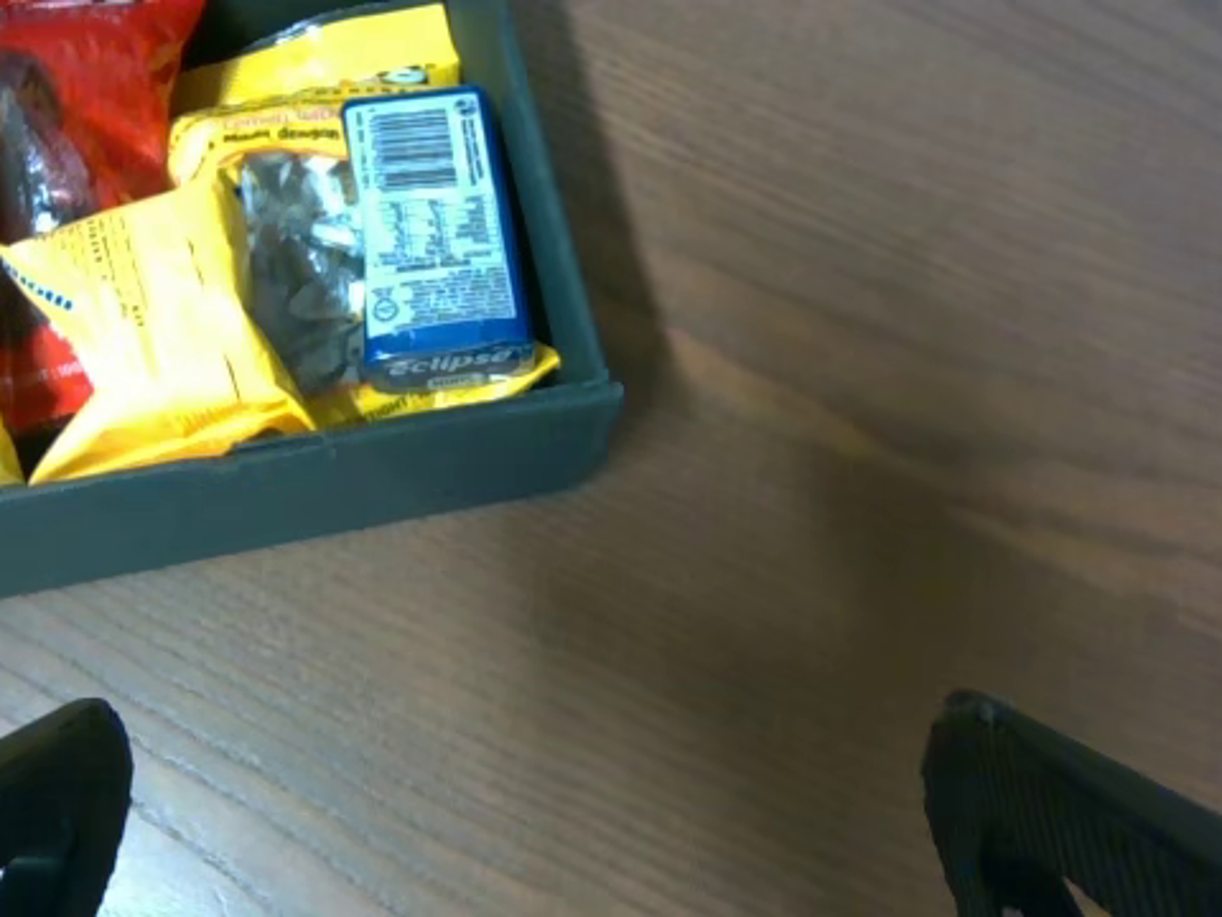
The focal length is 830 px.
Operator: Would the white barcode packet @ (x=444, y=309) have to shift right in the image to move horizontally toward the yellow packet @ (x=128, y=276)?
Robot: No.
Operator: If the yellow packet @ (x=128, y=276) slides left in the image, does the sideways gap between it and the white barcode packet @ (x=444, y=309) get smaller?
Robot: No.
